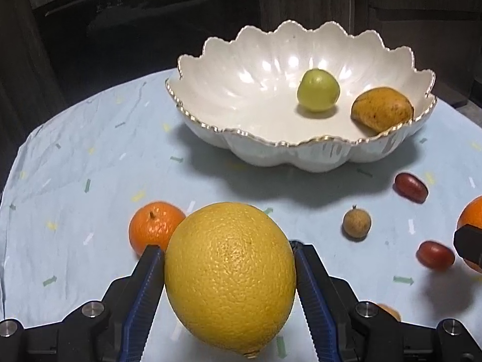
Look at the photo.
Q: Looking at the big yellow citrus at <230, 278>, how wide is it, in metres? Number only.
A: 0.051
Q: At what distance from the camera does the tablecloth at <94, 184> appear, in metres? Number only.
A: 0.296
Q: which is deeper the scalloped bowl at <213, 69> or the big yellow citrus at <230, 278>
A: scalloped bowl
